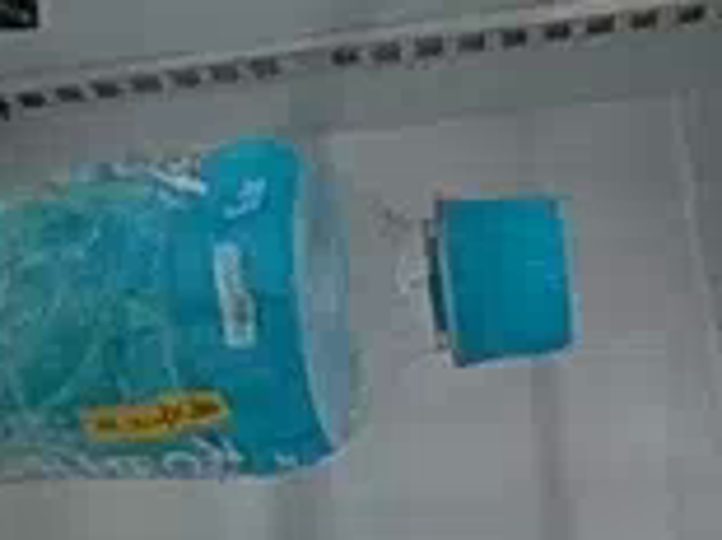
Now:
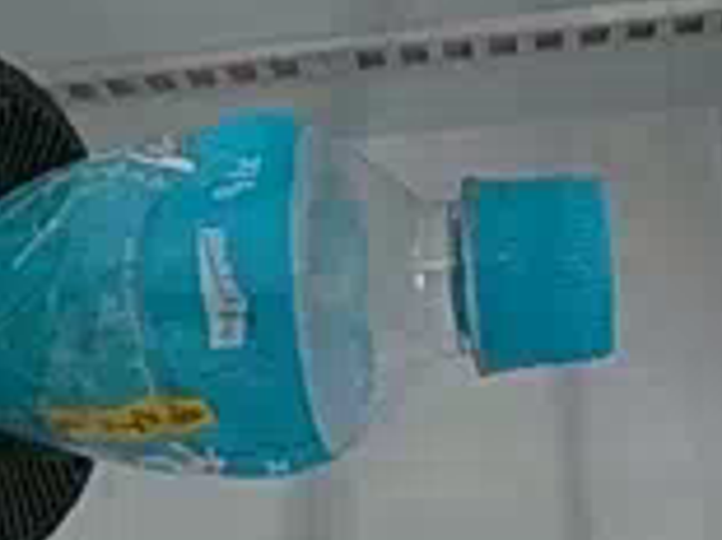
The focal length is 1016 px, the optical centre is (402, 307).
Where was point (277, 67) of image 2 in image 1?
[257, 67]
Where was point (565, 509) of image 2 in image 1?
[540, 479]
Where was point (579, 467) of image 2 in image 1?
[553, 439]
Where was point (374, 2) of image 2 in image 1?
[348, 3]
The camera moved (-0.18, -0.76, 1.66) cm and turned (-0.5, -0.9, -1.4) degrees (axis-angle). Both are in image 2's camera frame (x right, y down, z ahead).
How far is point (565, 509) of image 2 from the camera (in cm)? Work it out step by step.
Same point in image 1: (540, 479)
Lens distortion: small
Without the rotation = (540, 479) rotated by (0.5, 0.9, 1.4) degrees = (552, 474)
Parallax in y = 474 - 509 = -35 px
Pixels from centre = 474 - 307 = 167 px
Depth = (focal length * move down - pixels from centre * move ahead) / parallax = (1016 * (-0.76) - 167 * 1.66) / (-35) = (-772.16 - 277.22) / (-35) = -1049.38 / (-35) = 30.0 cm
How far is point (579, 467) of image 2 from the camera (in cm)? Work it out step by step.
Same point in image 1: (553, 439)
Lens distortion: small
Without the rotation = (553, 439) rotated by (0.5, 0.9, 1.4) degrees = (566, 434)
Parallax in y = 434 - 467 = -33 px
Pixels from centre = 434 - 307 = 127 px
Depth = (focal length * move down - pixels from centre * move ahead) / parallax = (1016 * (-0.76) - 127 * 1.66) / (-33) = (-772.16 - 210.82) / (-33) = -982.98 / (-33) = 29.8 cm
